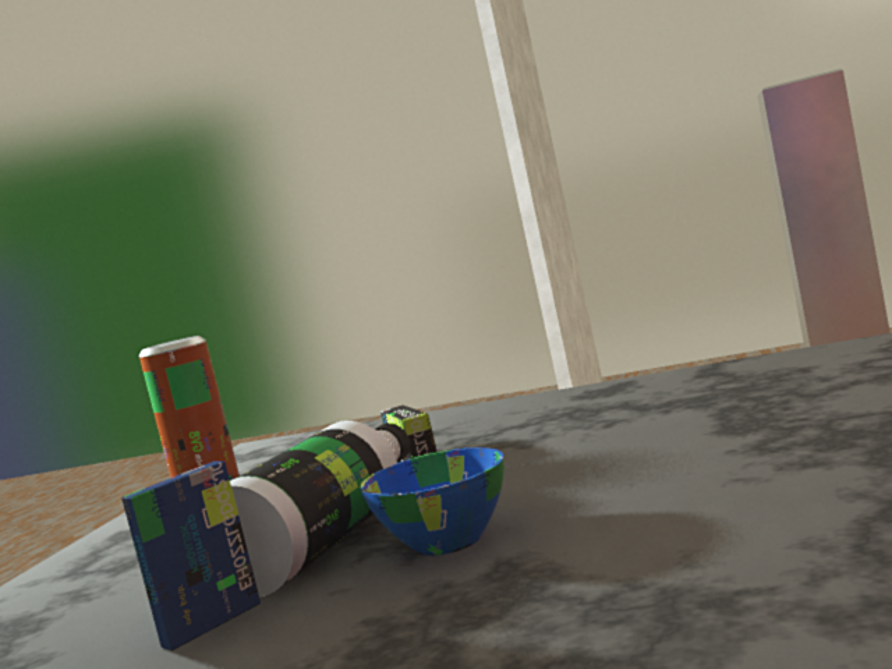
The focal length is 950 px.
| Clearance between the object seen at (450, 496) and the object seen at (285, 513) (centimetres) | 1.8 centimetres |
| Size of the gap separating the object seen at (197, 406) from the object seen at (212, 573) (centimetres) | 24.5 centimetres |
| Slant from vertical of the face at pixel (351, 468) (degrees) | 23 deg |
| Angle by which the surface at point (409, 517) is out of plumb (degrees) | 22 deg |
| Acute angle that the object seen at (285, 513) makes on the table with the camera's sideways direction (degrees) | 67 deg |
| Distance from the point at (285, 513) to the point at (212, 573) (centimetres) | 4.8 centimetres |
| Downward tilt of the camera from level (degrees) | 6 deg |
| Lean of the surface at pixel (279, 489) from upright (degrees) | 46 deg |
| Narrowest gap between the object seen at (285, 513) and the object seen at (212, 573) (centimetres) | 0.6 centimetres |
